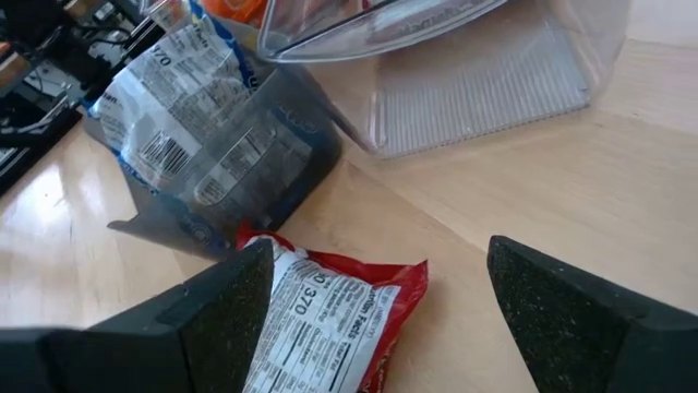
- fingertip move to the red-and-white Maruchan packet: left: 0.5 inches, down: 1.8 inches and forward: 1.5 inches
